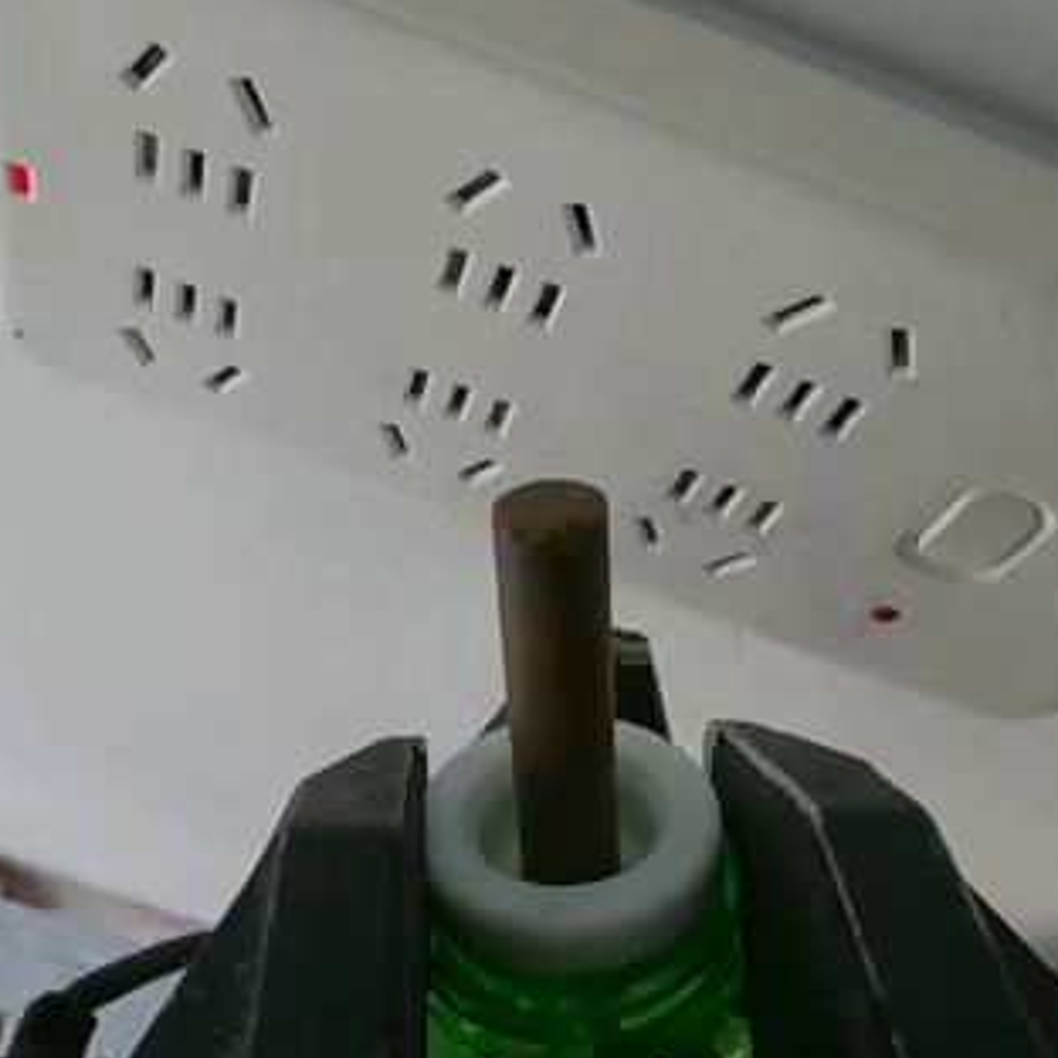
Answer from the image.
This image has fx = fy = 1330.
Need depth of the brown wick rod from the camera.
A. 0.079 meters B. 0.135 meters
A
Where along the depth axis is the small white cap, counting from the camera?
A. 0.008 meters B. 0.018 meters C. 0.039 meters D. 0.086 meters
D
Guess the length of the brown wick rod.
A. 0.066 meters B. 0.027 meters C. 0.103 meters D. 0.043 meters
B
